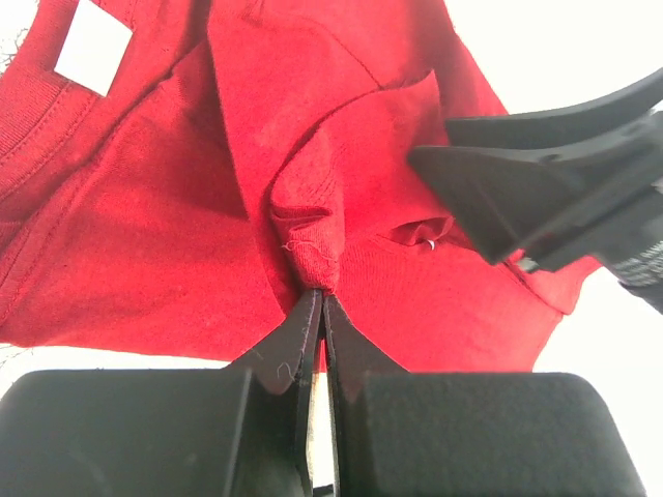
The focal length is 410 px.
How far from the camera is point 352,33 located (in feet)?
0.628

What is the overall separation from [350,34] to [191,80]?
80mm

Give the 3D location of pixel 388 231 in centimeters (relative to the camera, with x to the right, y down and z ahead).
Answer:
(4.3, -1.4, 26.6)

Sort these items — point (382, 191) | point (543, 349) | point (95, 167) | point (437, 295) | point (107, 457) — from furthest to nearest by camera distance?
1. point (543, 349)
2. point (437, 295)
3. point (382, 191)
4. point (95, 167)
5. point (107, 457)

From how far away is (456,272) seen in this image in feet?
1.152

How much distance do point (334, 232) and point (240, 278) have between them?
85 millimetres

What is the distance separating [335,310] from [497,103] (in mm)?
255

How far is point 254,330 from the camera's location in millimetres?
237

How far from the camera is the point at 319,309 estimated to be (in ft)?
0.405

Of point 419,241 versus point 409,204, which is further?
point 419,241

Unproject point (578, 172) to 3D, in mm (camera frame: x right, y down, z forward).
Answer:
(113, -35, 178)

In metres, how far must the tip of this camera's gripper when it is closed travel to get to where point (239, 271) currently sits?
0.079

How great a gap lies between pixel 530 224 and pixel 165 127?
0.582 feet

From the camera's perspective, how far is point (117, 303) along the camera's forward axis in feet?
0.592

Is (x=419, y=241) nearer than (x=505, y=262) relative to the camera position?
Yes

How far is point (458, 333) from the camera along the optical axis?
40.8 centimetres

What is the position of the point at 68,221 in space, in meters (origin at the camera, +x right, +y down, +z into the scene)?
(-0.095, -0.012, 0.150)

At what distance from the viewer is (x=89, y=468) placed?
1.13 inches

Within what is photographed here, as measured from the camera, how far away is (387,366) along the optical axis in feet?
0.267

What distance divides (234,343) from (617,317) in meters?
0.762

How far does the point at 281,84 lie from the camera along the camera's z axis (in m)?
0.168

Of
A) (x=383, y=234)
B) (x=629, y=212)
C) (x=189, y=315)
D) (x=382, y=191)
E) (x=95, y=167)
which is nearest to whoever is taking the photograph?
(x=95, y=167)

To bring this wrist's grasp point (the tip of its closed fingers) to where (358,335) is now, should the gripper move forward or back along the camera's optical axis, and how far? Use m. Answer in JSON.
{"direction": "back", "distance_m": 0.051}

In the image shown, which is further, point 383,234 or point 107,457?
point 383,234

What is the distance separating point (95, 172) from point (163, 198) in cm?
3.1

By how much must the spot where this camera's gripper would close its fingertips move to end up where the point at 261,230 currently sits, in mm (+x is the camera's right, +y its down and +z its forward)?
(-23, -27, 12)

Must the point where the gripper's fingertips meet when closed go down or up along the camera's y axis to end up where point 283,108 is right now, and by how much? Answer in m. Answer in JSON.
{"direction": "up", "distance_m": 0.078}
